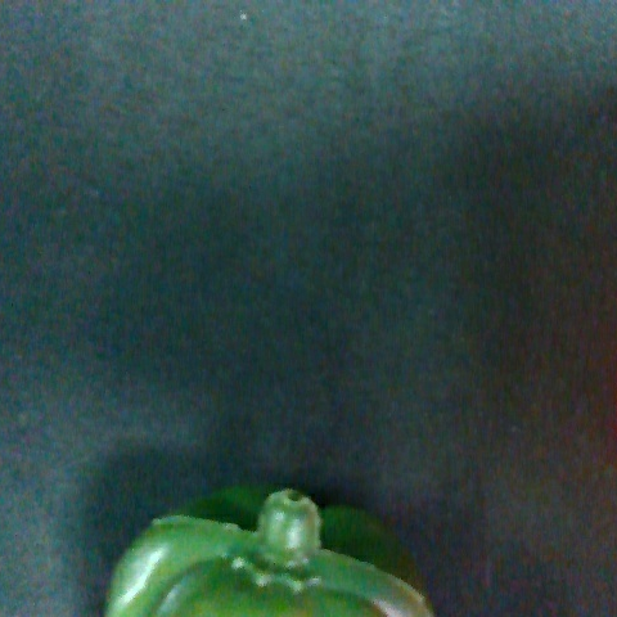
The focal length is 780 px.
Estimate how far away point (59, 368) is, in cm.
14.8
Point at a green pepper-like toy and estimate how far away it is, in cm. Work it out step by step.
Position in the image: (269, 567)
Endpoints: (125, 552), (406, 552)
Size in the image = 406 − 125 = 281 px
Actual size ≈ 4.4 cm
Distance from the camera = focal length × actual size ÷ size in the image = 780 × 4.4 ÷ 281 = 12.2 cm
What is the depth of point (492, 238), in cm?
14.7
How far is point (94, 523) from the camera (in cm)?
14.8
